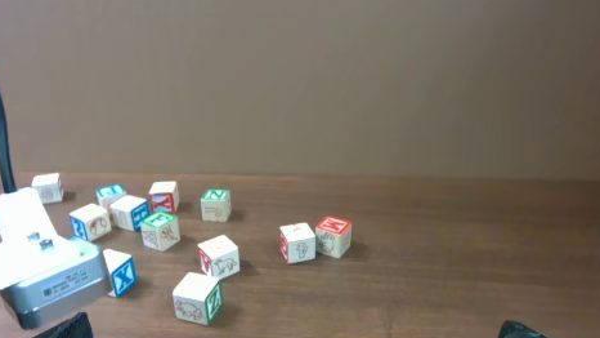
Checking the point at (403, 61) against the point at (162, 214), the farther from the camera turns out to be the point at (403, 61).
Checking the point at (124, 118) against the point at (267, 310), the farther from the camera turns out to be the point at (124, 118).
Checking the point at (304, 249) against the point at (568, 48), the farther from the camera turns out to be the point at (568, 48).
The distance from the camera to the point at (383, 289) is 39.1 cm.
